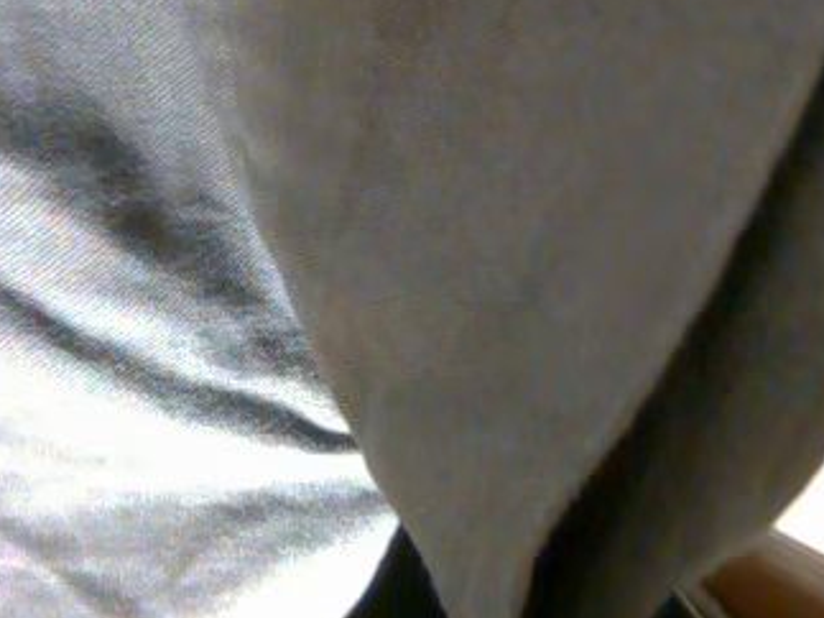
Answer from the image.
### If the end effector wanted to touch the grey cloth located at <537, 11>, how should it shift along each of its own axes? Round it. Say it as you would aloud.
Right zero centimetres, up five centimetres, forward one centimetre.

